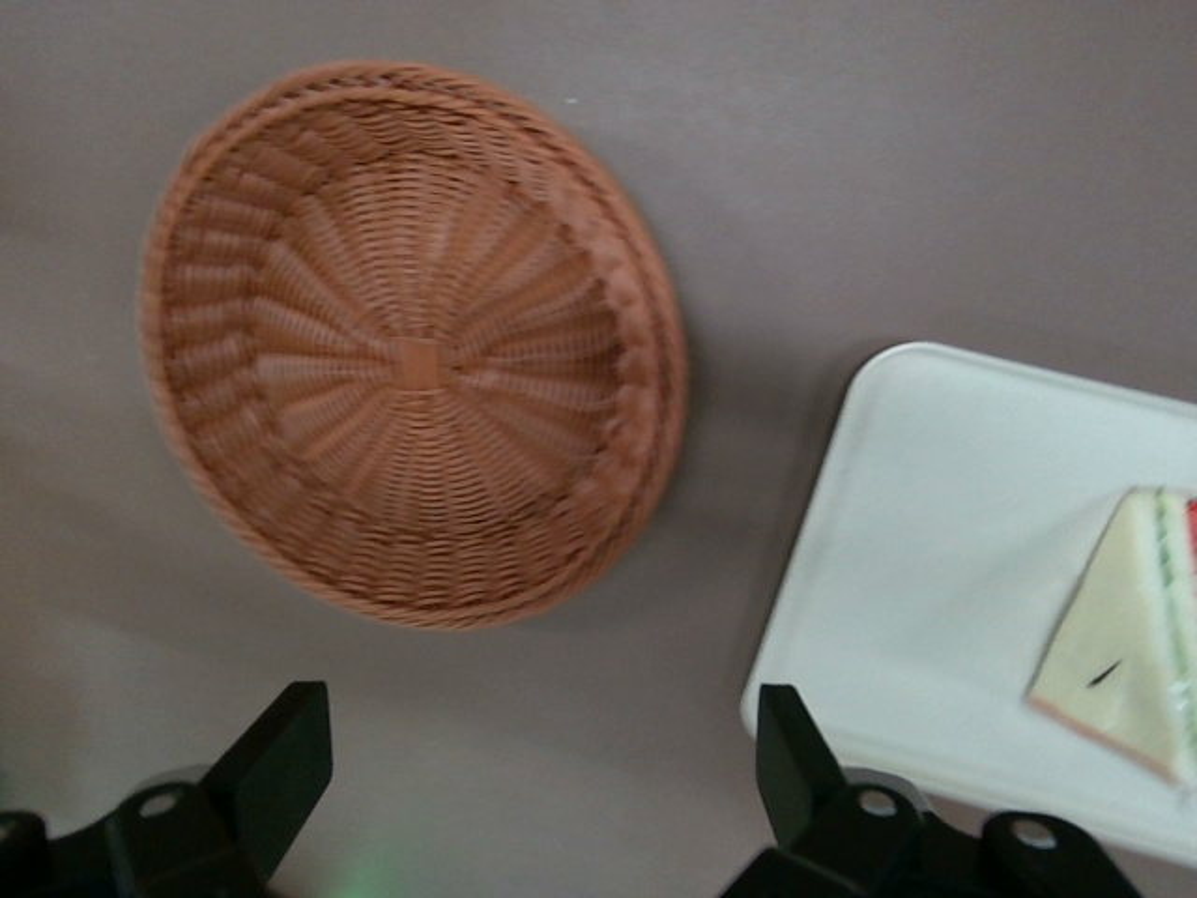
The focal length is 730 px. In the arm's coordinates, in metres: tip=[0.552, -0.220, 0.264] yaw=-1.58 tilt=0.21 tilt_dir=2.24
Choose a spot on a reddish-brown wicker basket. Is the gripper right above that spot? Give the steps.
Reddish-brown wicker basket: pixel (412, 339)
Spot straight below the gripper: (645, 442)
Error right in the image ≈ -0.134 m
Error up in the image ≈ 0.045 m
Image right, in the arm's axes = (cos(yaw), sin(yaw)) = (cos(-1.58), sin(-1.58)) = (-0.009, -1.000)
Image up, in the arm's axes = (-sin(yaw), cos(yaw)) = (1.000, -0.009)
Move = error right · image right + error up · image up = -0.134 · (-0.009, -1.000) + 0.045 · (1.000, -0.009) = (0.046, 0.134) m
Goal = tip + move = (0.552, -0.220) + (0.046, 0.134) = (0.598, -0.086) m
Distance to move = √(0.046² + 0.134²) = 0.142 m
Lined up (within 0.02 m)? 0.142 ≥ 0.02, so no
